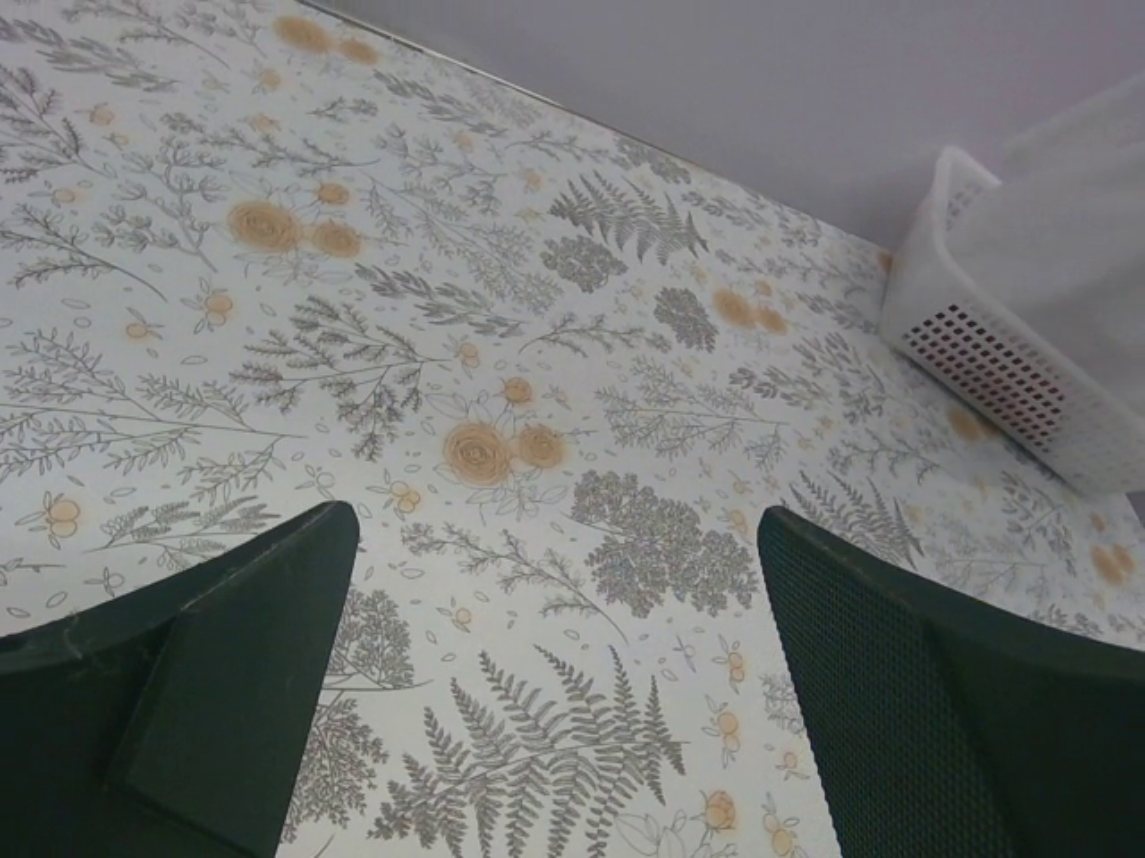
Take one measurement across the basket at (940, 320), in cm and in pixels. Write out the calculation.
True size ≈ 30.8 cm
Edges: (916, 219), (1081, 491)
Size in the image = √((1081 - 916)² + (491 - 219)²) = 318 px
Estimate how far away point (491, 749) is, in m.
0.312
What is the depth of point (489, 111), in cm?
56.3
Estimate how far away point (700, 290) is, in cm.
56.7
